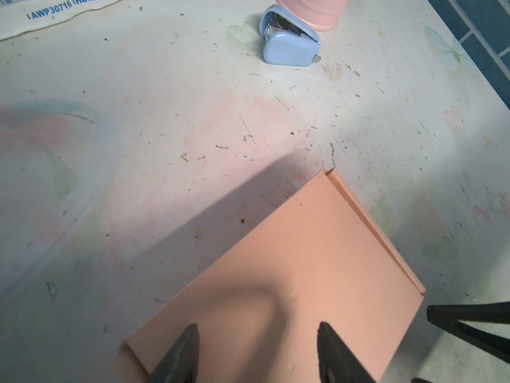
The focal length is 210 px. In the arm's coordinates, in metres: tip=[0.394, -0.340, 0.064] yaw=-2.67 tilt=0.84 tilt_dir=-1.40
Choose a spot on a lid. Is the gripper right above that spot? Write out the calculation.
Lid: pixel (290, 265)
Where the gripper would land: (246, 328)
Gap right in the picture: about 0.024 m
Gap up in the picture: about 0.028 m
Picture right, in the arm's axes = (cos(yaw), sin(yaw)) = (cos(-2.67), sin(-2.67)) = (-0.891, -0.454)
Picture up, in the arm's axes = (-sin(yaw), cos(yaw)) = (0.454, -0.891)
Move = gap right * picture right + gap up * picture up = 0.024 * (-0.891, -0.454) + 0.028 * (0.454, -0.891) = (-0.009, -0.036) m
Goal = tip + move = (0.394, -0.340) + (-0.009, -0.036) = (0.385, -0.376) m
Length of the move = sqrt((-0.009)^2 + (-0.036)^2) = 0.037 m
Lined up (within 0.02 m)? 0.037 >= 0.02, so no
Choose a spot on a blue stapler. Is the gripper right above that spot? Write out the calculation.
Blue stapler: pixel (290, 40)
Where the gripper would land: (246, 328)
Gap right in the picture: about 0.043 m
Gap up in the picture: about 0.221 m
Picture right, in the arm's axes = (cos(yaw), sin(yaw)) = (cos(-2.67), sin(-2.67)) = (-0.891, -0.454)
Picture up, in the arm's axes = (-sin(yaw), cos(yaw)) = (0.454, -0.891)
Move = gap right * picture right + gap up * picture up = 0.043 * (-0.891, -0.454) + 0.221 * (0.454, -0.891) = (0.062, -0.216) m
Goal = tip + move = (0.394, -0.340) + (0.062, -0.216) = (0.456, -0.556) m
Length of the move = sqrt(0.062^2 + (-0.216)^2) = 0.225 m
Lined up (within 0.02 m)? 0.225 >= 0.02, so no
